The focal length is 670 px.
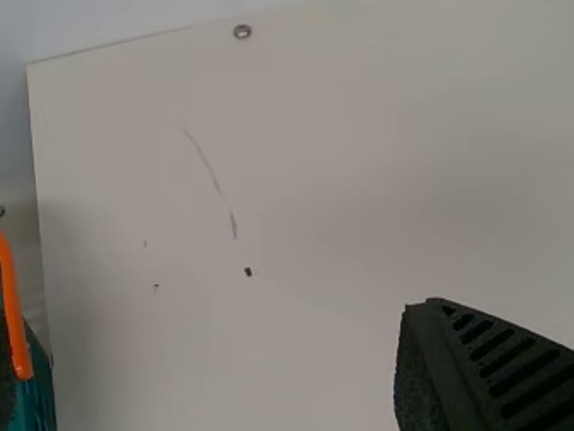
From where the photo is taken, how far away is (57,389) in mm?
377

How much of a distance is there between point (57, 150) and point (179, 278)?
0.459ft

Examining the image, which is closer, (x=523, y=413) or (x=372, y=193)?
(x=523, y=413)

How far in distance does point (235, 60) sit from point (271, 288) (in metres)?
0.190

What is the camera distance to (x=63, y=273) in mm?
416

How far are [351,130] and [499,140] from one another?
9.9 cm

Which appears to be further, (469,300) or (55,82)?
(55,82)

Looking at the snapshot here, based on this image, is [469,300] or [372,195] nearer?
[469,300]

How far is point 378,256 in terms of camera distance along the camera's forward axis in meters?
0.416

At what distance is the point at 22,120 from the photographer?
55.2 cm

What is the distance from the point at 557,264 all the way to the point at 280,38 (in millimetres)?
258

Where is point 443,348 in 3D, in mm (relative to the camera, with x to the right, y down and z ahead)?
(25, 21, 106)

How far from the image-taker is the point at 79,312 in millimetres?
402

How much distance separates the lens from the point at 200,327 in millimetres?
394

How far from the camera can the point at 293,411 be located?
36.7 cm

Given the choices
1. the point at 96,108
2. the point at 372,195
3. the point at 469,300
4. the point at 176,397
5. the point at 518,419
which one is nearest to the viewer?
the point at 518,419

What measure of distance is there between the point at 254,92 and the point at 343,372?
0.710 feet

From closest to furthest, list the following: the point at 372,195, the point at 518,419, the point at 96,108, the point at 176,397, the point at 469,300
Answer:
the point at 518,419
the point at 176,397
the point at 469,300
the point at 372,195
the point at 96,108

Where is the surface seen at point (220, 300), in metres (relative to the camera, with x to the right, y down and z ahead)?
(-0.041, 0.052, 0.403)

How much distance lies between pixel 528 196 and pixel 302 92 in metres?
0.170

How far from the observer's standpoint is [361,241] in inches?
16.59

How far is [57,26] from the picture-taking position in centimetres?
49.0

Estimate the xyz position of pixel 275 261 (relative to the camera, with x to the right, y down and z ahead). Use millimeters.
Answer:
(-8, 29, 416)
